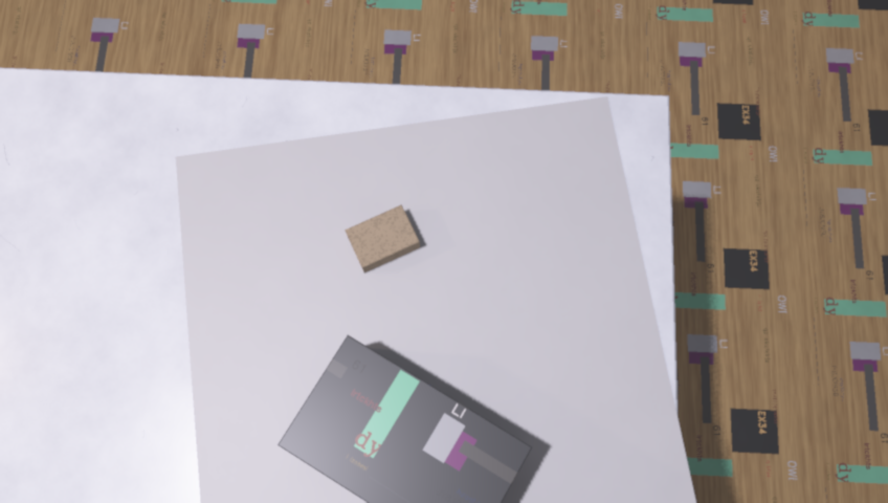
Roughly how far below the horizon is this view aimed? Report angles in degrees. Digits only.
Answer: 76
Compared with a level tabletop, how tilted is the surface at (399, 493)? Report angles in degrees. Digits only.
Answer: 0
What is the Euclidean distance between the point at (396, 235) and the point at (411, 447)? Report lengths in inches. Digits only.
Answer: 7.7
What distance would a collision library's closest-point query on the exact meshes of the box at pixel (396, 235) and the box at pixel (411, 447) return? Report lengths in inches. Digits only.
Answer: 2.7
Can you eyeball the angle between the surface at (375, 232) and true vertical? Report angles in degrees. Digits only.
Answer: 90
